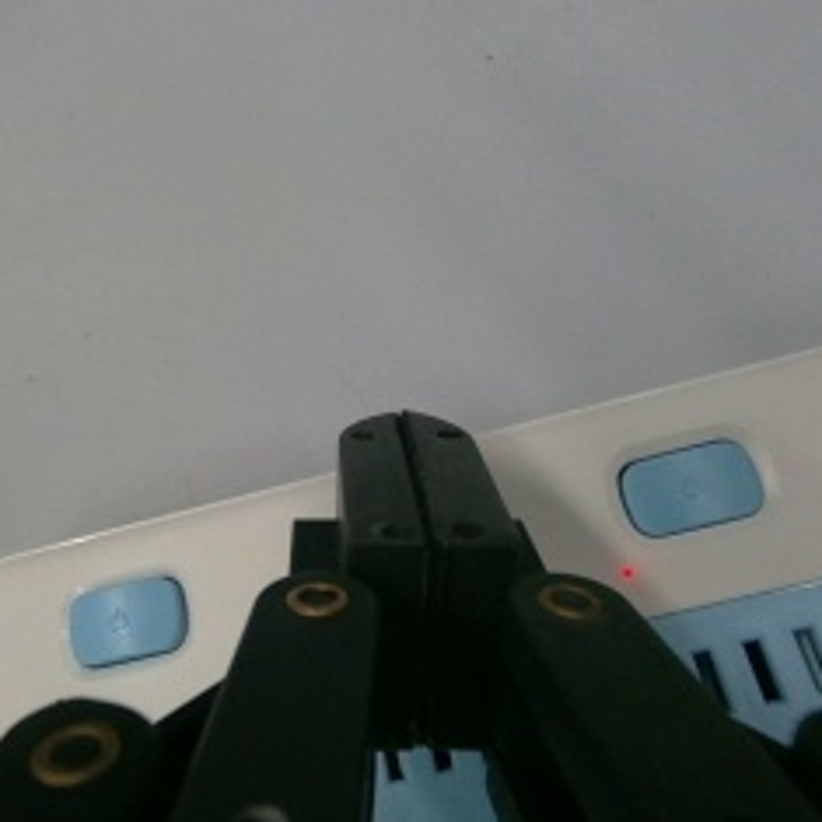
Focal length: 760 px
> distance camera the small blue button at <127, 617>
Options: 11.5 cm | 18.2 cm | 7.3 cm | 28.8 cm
11.5 cm
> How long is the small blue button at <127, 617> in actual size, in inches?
0.7 in.
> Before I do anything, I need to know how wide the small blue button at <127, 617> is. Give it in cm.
1.2 cm.
